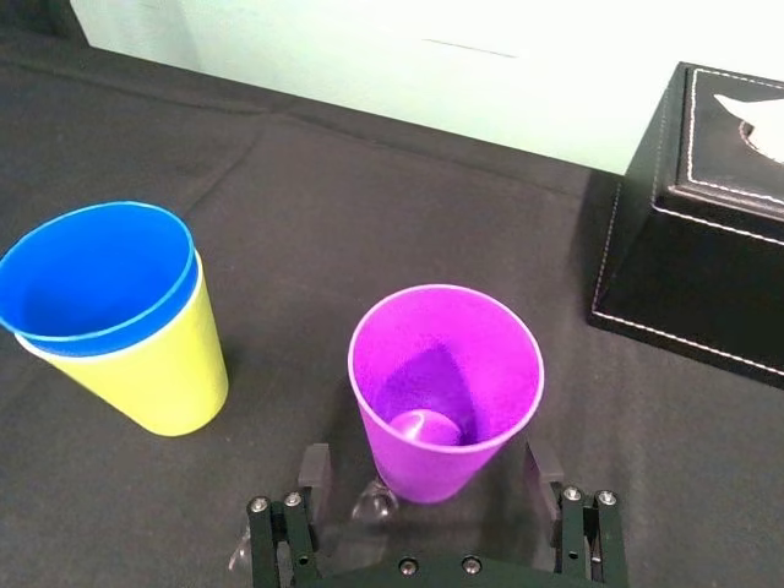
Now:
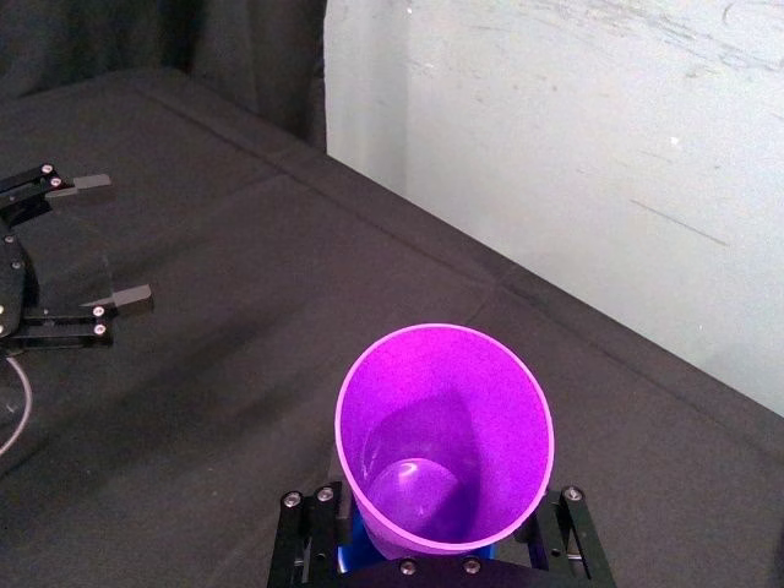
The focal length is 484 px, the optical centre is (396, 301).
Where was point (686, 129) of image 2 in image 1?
out of view
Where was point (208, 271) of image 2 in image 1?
out of view
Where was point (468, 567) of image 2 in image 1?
on the gripper
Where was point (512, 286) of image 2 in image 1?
[291, 113]
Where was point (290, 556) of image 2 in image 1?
on the gripper
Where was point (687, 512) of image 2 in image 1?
[485, 253]
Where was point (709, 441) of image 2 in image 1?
[501, 193]
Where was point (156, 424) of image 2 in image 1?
out of view
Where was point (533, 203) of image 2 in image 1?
[338, 75]
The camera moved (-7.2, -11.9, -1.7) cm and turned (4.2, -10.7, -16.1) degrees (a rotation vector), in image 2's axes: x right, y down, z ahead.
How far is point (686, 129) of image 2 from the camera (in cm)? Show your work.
Same point in image 1: out of view, so can't triangulate
Estimated depth: about 52.6 cm
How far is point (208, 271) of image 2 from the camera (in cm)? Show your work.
Same point in image 1: out of view, so can't triangulate
Estimated depth: about 41.5 cm
